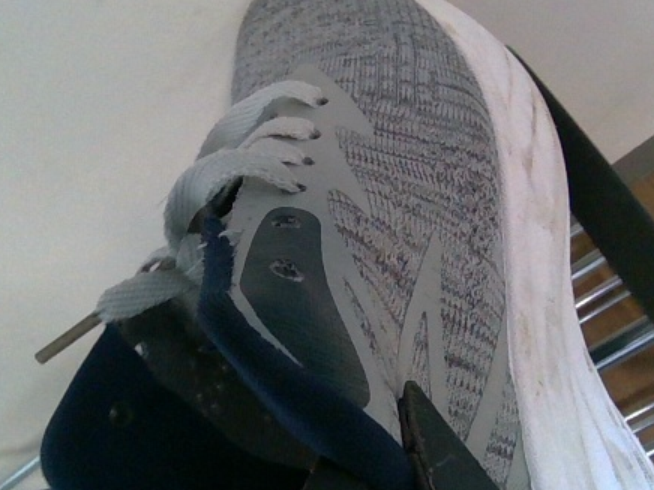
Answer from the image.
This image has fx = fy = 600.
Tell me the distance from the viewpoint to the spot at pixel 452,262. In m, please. About 0.127 m
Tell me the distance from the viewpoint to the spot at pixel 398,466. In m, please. About 0.074 m
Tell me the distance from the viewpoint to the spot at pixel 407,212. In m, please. About 0.129 m
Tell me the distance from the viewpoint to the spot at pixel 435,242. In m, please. About 0.128 m
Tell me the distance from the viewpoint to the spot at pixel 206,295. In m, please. About 0.092 m
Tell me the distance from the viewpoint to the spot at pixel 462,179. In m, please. About 0.145 m
